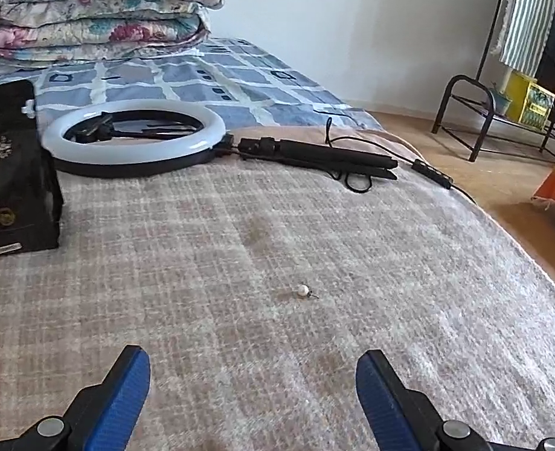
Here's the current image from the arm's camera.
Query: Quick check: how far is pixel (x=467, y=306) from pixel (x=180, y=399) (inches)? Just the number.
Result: 10.6
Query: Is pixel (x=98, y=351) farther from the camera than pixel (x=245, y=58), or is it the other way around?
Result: pixel (x=245, y=58)
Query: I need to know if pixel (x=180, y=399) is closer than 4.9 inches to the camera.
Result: no
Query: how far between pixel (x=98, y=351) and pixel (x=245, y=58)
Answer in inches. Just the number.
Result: 43.2
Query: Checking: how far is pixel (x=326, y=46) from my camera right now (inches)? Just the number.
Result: 64.4
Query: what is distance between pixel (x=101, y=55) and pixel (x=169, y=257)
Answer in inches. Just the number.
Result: 34.4
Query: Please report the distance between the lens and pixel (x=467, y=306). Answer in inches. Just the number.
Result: 12.5
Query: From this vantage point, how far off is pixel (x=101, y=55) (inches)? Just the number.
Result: 34.9
